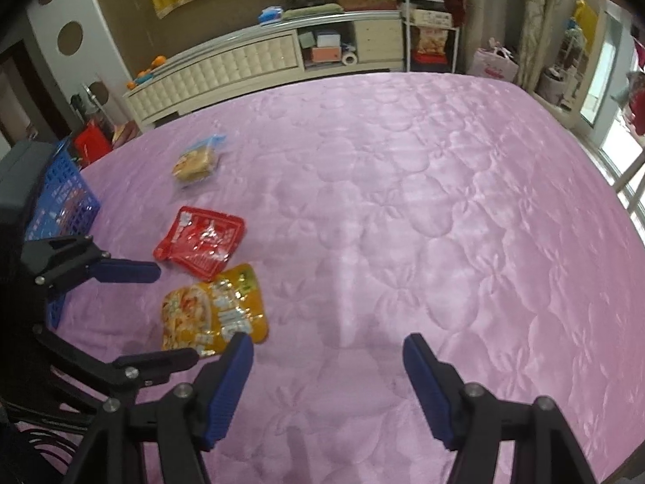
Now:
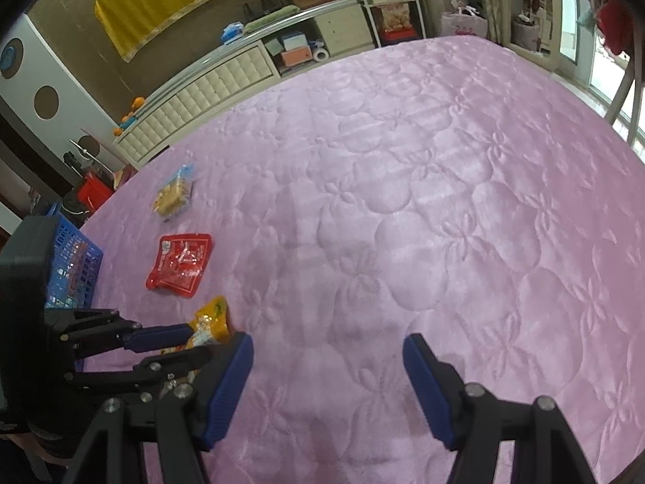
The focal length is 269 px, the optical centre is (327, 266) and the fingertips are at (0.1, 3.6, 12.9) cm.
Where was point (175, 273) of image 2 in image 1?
[193, 250]
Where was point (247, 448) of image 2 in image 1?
[261, 445]
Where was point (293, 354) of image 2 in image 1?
[325, 354]
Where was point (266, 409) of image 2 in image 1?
[289, 407]
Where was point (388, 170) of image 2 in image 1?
[432, 196]
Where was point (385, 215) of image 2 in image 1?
[428, 238]
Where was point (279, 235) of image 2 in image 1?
[319, 232]
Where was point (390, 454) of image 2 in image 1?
[411, 457]
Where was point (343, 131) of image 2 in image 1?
[389, 145]
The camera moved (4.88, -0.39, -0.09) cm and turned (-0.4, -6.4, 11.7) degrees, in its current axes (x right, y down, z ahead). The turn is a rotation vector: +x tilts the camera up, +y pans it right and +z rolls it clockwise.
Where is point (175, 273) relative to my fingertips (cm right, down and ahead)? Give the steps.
Same point in image 1: (193, 250)
Lens distortion: too large to triangulate
Depth by eye ≈ 22.6 cm
Right of the camera ≈ -14.5 cm
Down from the camera ≈ 0.6 cm
Offset = (right, down, depth) − fingertips = (-14.5, 0.6, 22.6) − (0.1, 3.6, 12.9) = (-14.6, -3.0, 9.7) cm
Would the fingertips close on that exact spot? no
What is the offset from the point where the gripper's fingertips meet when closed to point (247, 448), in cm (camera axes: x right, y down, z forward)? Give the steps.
Same point in image 1: (261, 445)
Lens distortion: too large to triangulate
Depth by eye ≈ 13.9 cm
Right of the camera ≈ -5.2 cm
Down from the camera ≈ 11.7 cm
Offset = (right, down, depth) − fingertips = (-5.2, 11.7, 13.9) − (0.1, 3.6, 12.9) = (-5.3, 8.1, 1.0) cm
Would the fingertips close on that exact spot? no
